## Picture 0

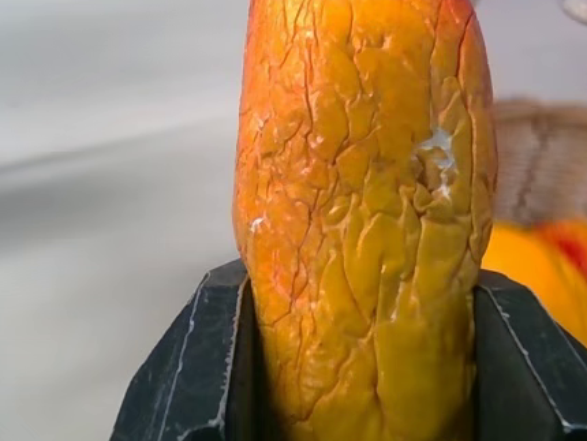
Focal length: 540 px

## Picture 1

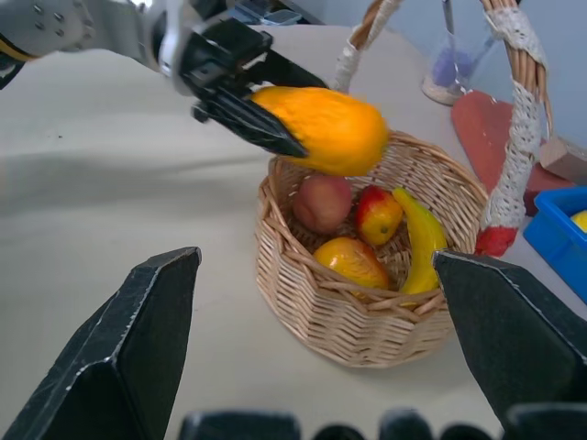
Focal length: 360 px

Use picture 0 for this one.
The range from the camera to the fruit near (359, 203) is 7.1 cm.
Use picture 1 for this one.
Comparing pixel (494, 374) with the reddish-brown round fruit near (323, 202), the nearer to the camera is pixel (494, 374).
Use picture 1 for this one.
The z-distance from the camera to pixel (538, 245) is 41.1 cm.
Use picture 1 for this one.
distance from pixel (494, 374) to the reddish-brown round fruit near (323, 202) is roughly 25.8 cm
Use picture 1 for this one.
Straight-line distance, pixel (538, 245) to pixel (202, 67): 40.9 cm.
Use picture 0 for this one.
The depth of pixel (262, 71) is 7.9 cm.
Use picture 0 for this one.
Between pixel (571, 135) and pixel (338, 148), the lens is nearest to pixel (338, 148).
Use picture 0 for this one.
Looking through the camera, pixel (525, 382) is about 6.2 cm away.
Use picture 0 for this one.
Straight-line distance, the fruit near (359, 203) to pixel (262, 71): 2.5 cm.
